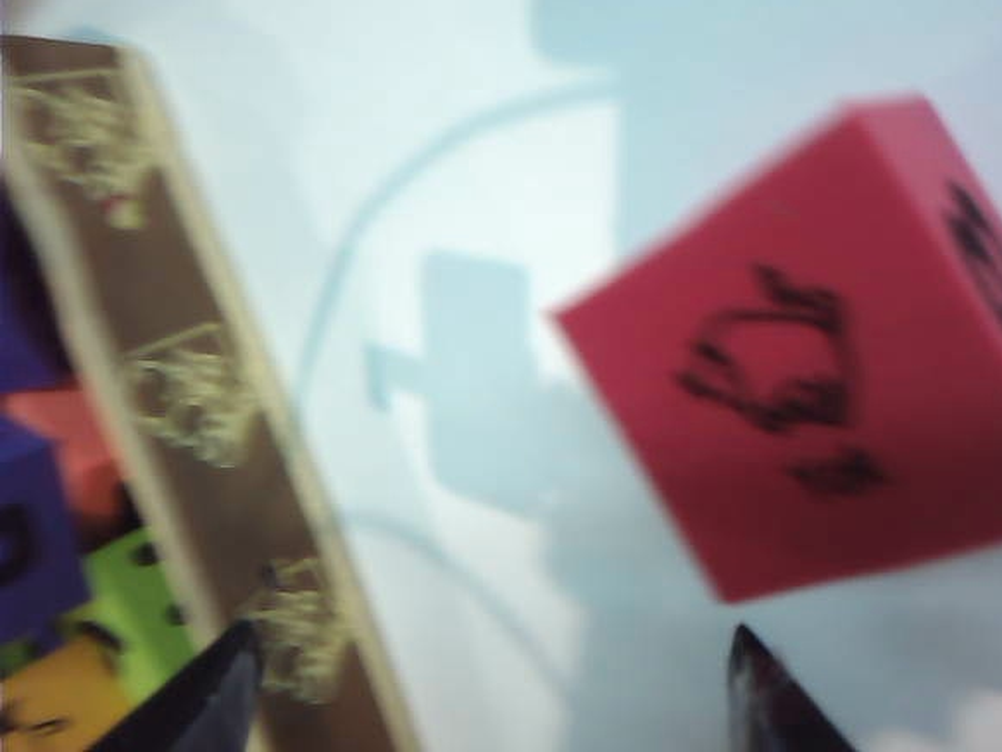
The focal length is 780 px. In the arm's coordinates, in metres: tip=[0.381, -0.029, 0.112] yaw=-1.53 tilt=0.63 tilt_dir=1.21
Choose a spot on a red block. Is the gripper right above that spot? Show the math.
Red block: pixel (845, 392)
Going straight down, the gripper lands at: (738, 445)
Gap right in the image ~ 0.031 m
Gap up in the image ~ 0.032 m
Image right, in the arm's axes = (cos(yaw), sin(yaw)) = (cos(-1.53), sin(-1.53)) = (0.041, -0.999)
Image up, in the arm's axes = (-sin(yaw), cos(yaw)) = (0.999, 0.041)
Move = gap right * image right + gap up * image up = 0.031 * (0.041, -0.999) + 0.032 * (0.999, 0.041) = (0.033, -0.030) m
New position = tip + move = (0.381, -0.029) + (0.033, -0.030) = (0.414, -0.059) m
Distance to move = sqrt(0.033**2 + (-0.030)**2) = 0.045 m
Lined up (within 0.02 m)? 0.045 >= 0.02, so no
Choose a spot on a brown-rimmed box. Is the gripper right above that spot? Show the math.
Brown-rimmed box: pixel (175, 409)
Going straight down, the gripper lands at: (738, 445)
Gap right in the image ~ -0.146 m
Gap up in the image ~ -0.016 m (measured parallel to the ground, though from here the point appears above the landing spot)
Image right, in the arm's axes = (cos(yaw), sin(yaw)) = (cos(-1.53), sin(-1.53)) = (0.041, -0.999)
Image up, in the arm's axes = (-sin(yaw), cos(yaw)) = (0.999, 0.041)
Move = gap right * image right + gap up * image up = -0.146 * (0.041, -0.999) + (-0.016) * (0.999, 0.041) = (-0.022, 0.145) m
New position = tip + move = (0.381, -0.029) + (-0.022, 0.145) = (0.359, 0.116) m
Distance to move = sqrt((-0.022)**2 + 0.145**2) = 0.147 m
Lined up (within 0.02 m)? 0.147 >= 0.02, so no
